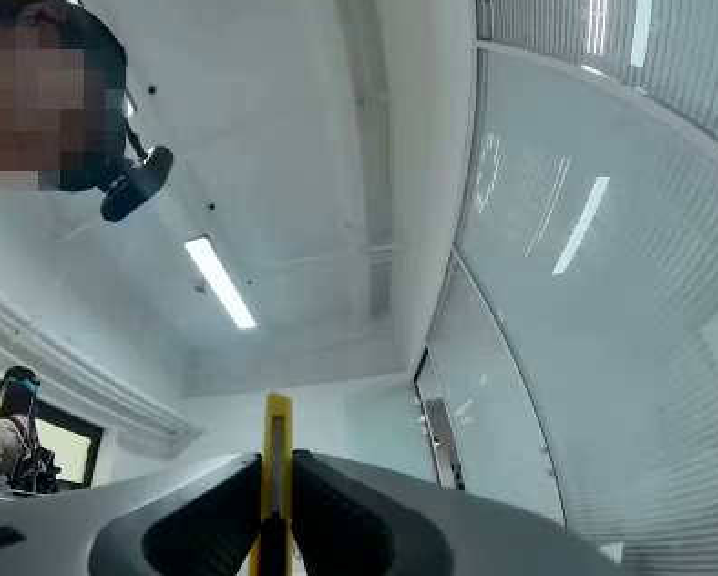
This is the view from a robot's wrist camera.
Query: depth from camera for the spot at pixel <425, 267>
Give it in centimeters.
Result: 233.7
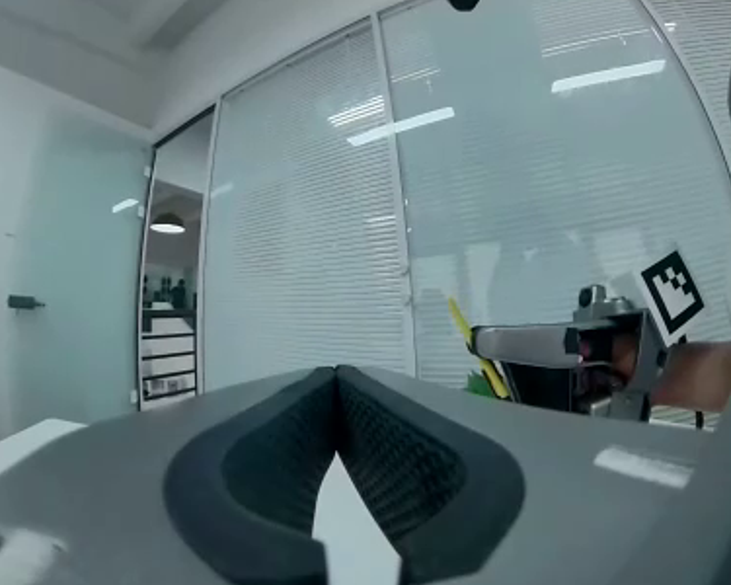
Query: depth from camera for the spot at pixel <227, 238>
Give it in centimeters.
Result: 137.6
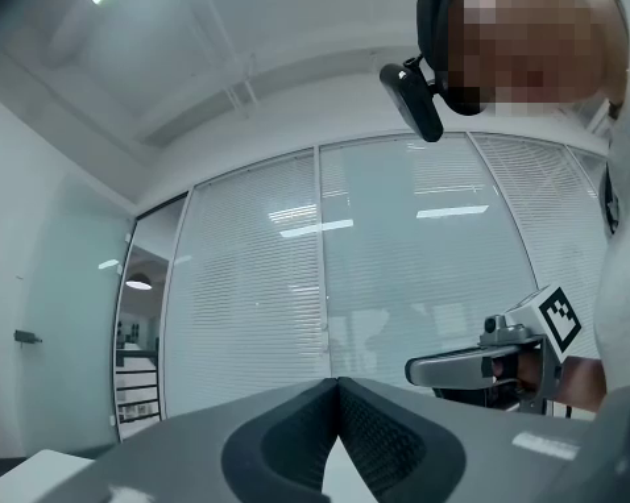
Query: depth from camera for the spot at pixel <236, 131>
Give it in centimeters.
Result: 180.2
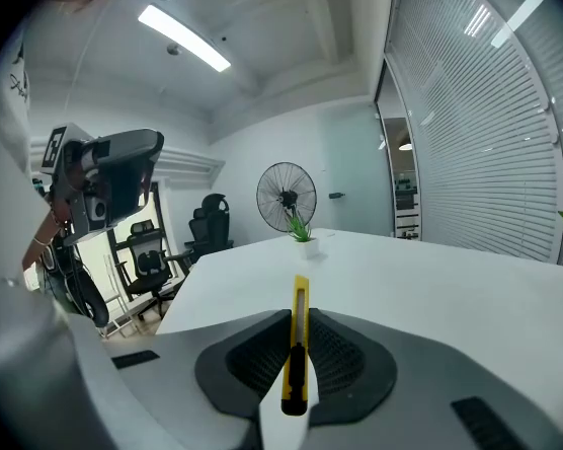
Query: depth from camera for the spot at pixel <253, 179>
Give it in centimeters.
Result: 267.4
